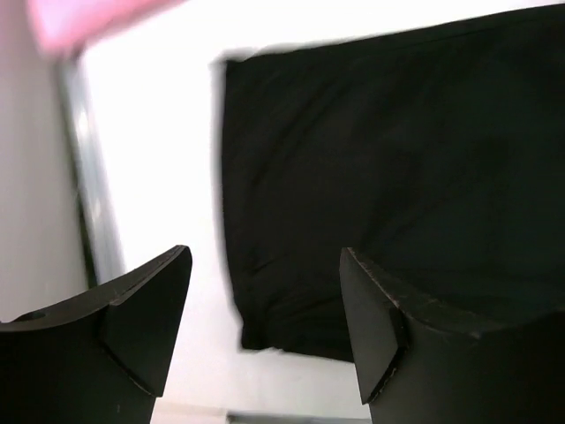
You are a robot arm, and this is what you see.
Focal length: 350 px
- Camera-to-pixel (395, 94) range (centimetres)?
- 32.1 centimetres.
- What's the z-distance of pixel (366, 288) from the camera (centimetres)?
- 10.3 centimetres.
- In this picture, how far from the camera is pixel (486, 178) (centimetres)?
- 30.6 centimetres.
